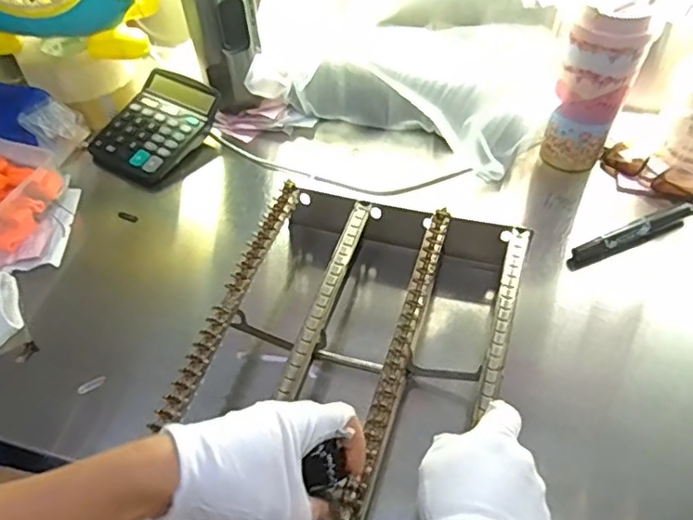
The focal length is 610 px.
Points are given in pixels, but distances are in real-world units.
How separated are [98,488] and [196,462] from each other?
0.05m

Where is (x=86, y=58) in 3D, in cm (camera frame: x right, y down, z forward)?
(-30.6, -23.7, 72.0)

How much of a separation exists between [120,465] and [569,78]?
0.57m

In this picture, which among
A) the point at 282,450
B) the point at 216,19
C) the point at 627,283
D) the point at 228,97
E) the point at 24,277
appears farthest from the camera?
the point at 627,283

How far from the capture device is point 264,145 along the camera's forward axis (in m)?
0.80

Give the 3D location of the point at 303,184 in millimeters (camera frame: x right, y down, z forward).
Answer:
(-46, -79, 646)

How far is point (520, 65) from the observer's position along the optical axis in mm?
770

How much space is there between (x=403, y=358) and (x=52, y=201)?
1.474ft

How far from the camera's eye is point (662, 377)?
2.708 feet

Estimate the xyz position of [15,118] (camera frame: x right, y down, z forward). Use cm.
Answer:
(-38.0, -16.2, 69.7)

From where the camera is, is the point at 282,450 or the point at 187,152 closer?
the point at 282,450

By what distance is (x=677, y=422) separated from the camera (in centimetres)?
80.8

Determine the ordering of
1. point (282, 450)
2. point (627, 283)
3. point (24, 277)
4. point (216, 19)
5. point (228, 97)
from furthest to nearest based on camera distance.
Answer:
point (627, 283), point (228, 97), point (216, 19), point (24, 277), point (282, 450)

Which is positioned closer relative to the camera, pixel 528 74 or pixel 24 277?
pixel 24 277

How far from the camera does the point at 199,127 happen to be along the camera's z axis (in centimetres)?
74.4

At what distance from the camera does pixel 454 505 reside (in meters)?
0.38

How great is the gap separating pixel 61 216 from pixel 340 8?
0.44m

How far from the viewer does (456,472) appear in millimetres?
398

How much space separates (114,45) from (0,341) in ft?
1.18

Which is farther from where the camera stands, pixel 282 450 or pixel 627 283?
pixel 627 283

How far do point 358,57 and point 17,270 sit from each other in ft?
1.69

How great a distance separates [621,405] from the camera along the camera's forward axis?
0.85 metres

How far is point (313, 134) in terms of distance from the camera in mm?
784
